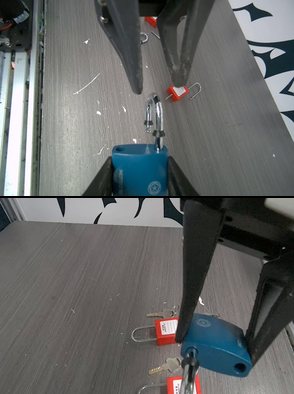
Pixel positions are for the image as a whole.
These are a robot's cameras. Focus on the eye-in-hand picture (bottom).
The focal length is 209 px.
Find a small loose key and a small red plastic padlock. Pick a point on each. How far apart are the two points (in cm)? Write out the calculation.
Small loose key: at (164, 366), depth ≈ 32.4 cm
Small red plastic padlock: at (166, 333), depth ≈ 34.3 cm
Difference across the image ≈ 4.7 cm
Depth difference = 34.3 - 32.4 = 1.9 cm
Straight-line distance = sqrt(difference across the image^2 + depth difference^2) = sqrt(4.7^2 + 1.9^2) = 5.1 cm
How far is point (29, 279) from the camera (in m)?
0.46
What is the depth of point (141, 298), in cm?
42.3
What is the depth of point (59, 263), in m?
0.50
